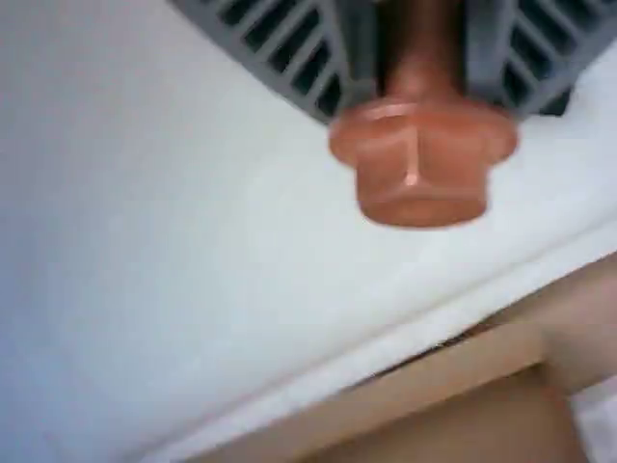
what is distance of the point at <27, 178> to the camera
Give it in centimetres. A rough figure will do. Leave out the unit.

27

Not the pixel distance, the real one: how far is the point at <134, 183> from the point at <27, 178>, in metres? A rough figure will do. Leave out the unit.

0.07

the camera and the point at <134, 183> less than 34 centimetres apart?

Yep

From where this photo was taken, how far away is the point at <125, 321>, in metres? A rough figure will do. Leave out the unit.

0.27

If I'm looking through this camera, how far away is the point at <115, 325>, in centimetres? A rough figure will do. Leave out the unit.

27

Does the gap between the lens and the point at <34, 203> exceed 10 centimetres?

Yep

